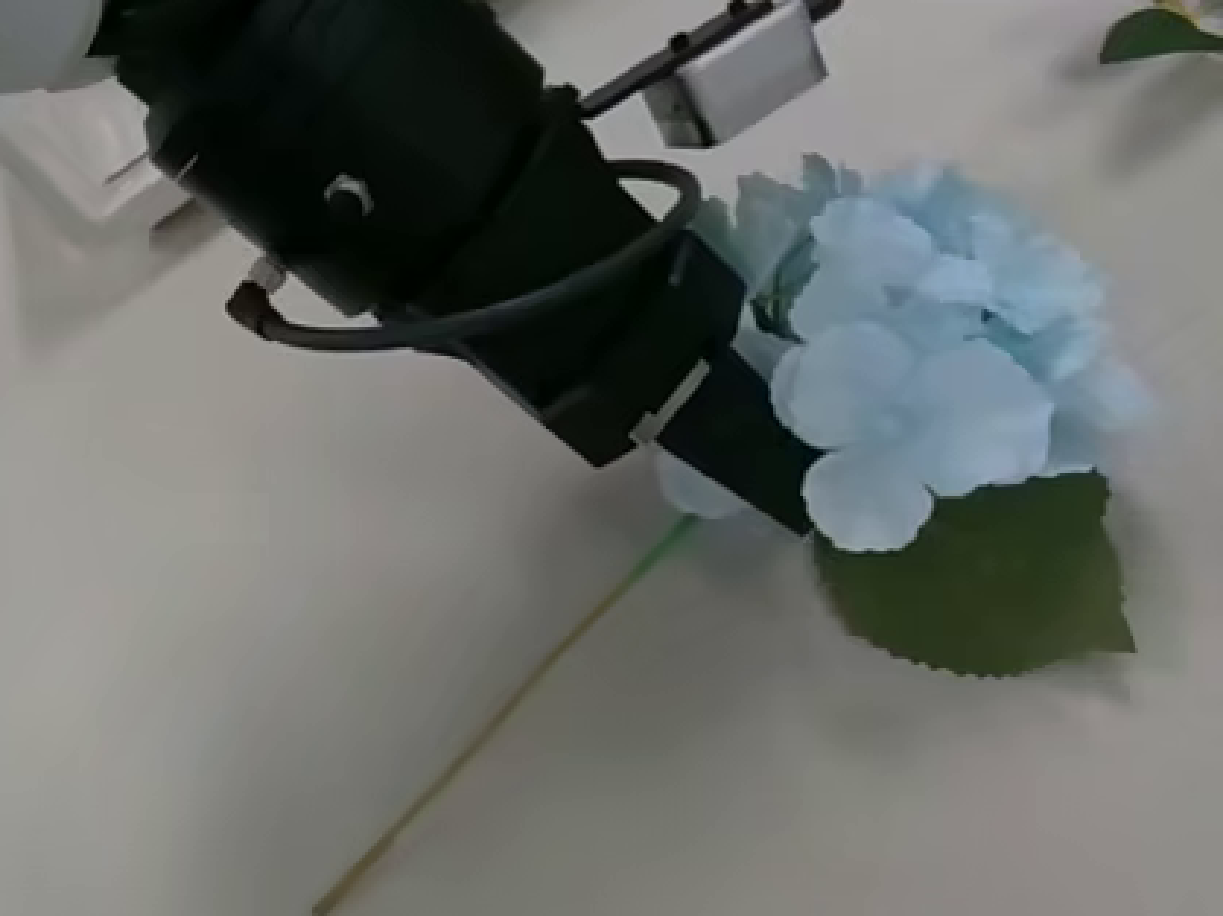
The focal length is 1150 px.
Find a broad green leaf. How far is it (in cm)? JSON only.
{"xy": [1040, 573], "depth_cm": 33.2}
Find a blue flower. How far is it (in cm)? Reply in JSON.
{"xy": [915, 339], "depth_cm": 28.8}
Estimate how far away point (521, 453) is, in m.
0.46
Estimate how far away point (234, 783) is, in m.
0.44
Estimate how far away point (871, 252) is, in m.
0.29
